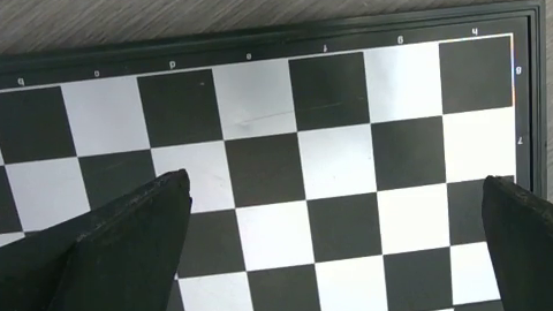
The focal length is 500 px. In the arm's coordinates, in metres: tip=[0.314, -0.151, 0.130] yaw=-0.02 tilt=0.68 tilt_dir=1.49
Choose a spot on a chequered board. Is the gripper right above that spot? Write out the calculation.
Chequered board: at (316, 135)
Going straight down, the gripper lands at: (328, 126)
Offset right in the picture: about -0.006 m
Offset up in the picture: about -0.004 m
Picture right, in the arm's axes = (cos(yaw), sin(yaw)) = (cos(-0.02), sin(-0.02)) = (1.000, -0.020)
Picture up, in the arm's axes = (-sin(yaw), cos(yaw)) = (0.020, 1.000)
Move = offset right * picture right + offset up * picture up = -0.006 * (1.000, -0.020) + (-0.004) * (0.020, 1.000) = (-0.006, -0.004) m
Goal = tip + move = (0.314, -0.151) + (-0.006, -0.004) = (0.308, -0.155) m
Length of the move = sqrt((-0.006)^2 + (-0.004)^2) = 0.007 m
Lined up (within 0.02 m)? 0.007 < 0.02, so yes
